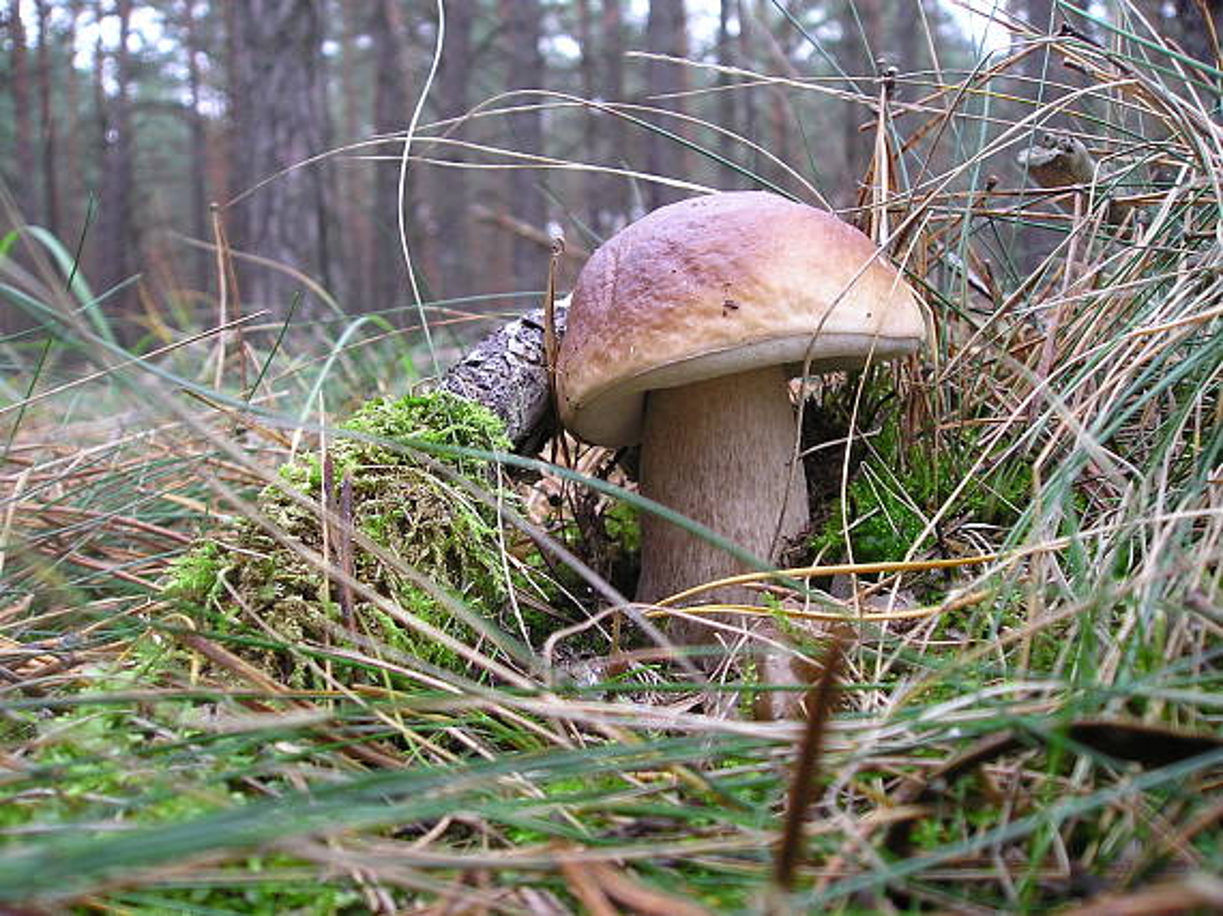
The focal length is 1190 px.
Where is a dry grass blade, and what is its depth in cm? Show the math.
Pixel: (807, 762)
Edges: (782, 889), (837, 629)
Apparent span = √((837 − 782)² + (889 − 629)²) = 266 px
Real span ≈ 4.0 cm
Distance = focal length × real span ÷ apparent span = 1190 × 4.0 ÷ 266 = 17.9 cm
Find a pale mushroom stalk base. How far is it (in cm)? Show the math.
Pixel: (717, 485)
Edges: (681, 644), (743, 374)
Apparent span = √((743 − 681)² + (644 − 374)²) = 277 px
Real span ≈ 7.9 cm
Distance = focal length × real span ÷ apparent span = 1190 × 7.9 ÷ 277 = 33.9 cm
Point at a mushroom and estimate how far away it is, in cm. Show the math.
Pixel: (719, 367)
Edges: (638, 599), (779, 200)
Apparent span = √((779 − 638)² + (599 − 200)²) = 423 px
Real span ≈ 10.8 cm
Distance = focal length × real span ÷ apparent span = 1190 × 10.8 ÷ 423 = 30.4 cm
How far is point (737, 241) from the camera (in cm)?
29.5
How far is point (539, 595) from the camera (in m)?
0.341
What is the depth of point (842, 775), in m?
0.210
